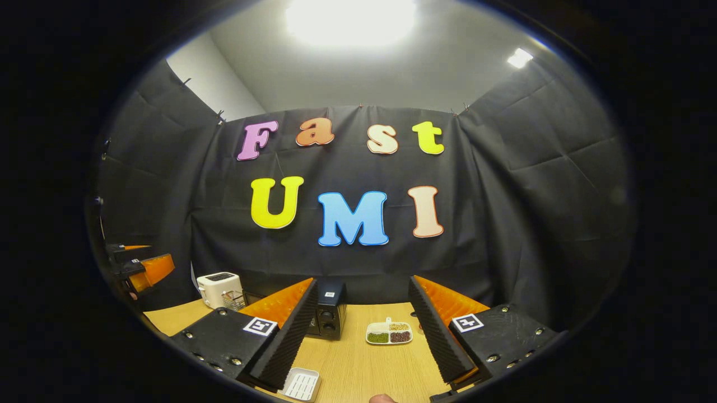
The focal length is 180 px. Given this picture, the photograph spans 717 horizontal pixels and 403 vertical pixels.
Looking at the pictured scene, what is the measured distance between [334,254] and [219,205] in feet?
2.63

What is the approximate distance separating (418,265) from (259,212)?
88.2 centimetres

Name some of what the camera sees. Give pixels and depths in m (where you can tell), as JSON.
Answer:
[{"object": "white tray", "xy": [300, 384]}, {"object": "small wire basket", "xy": [234, 302]}, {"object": "oven", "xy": [327, 319], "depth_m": 0.423}]

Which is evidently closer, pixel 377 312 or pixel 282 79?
pixel 377 312

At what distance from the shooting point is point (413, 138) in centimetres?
100.2

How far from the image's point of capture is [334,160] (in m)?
0.95

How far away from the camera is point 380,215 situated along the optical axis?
0.87 m

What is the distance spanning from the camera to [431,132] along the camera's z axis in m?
1.02

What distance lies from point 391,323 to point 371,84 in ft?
8.11

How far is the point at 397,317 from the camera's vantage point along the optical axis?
0.58 metres

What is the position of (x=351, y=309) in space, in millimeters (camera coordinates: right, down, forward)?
(-38, 528, 685)

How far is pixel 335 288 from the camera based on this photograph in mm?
574

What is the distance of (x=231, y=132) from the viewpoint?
1.01m

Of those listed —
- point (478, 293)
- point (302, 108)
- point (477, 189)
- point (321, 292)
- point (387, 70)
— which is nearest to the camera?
point (321, 292)

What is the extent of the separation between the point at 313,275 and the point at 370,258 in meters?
0.29

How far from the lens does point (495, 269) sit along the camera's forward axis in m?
0.68

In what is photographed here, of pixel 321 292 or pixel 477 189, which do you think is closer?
pixel 321 292

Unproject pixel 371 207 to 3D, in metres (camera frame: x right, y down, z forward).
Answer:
(0.057, 0.010, 0.879)
